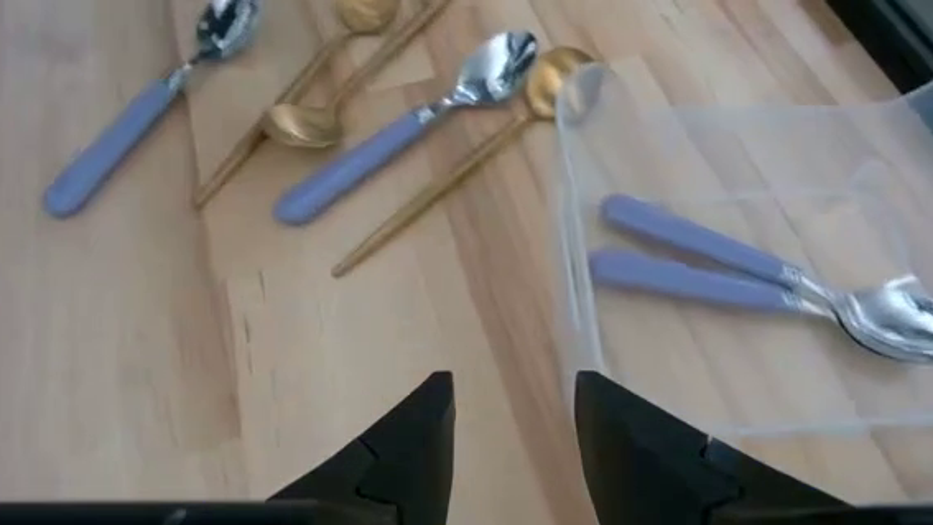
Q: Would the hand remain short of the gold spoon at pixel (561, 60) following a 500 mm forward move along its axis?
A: no
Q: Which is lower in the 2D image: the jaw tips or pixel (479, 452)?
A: Pixel (479, 452) is lower in the 2D image.
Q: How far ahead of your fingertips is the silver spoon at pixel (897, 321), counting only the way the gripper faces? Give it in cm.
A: About 11.3 cm, forward only.
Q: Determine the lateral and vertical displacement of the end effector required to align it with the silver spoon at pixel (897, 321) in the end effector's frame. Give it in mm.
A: The gripper should go 171 mm right and 33 mm down.
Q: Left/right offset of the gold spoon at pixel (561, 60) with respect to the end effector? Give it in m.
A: Maybe 0.036 m right.
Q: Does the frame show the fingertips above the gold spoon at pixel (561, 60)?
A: No.
